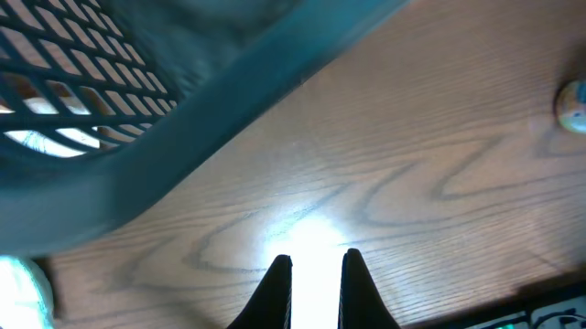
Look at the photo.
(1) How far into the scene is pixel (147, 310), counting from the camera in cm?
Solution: 36.3 cm
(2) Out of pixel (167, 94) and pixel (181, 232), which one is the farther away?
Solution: pixel (181, 232)
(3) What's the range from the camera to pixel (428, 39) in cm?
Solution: 34.7 cm
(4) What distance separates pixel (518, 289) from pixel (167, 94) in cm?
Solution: 47.5 cm
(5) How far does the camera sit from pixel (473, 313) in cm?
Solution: 37.2 cm
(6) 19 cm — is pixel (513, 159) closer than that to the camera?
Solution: nope
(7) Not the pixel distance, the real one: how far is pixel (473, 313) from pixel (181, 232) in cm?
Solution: 37.8 cm
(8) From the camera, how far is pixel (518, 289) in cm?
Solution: 37.1 cm
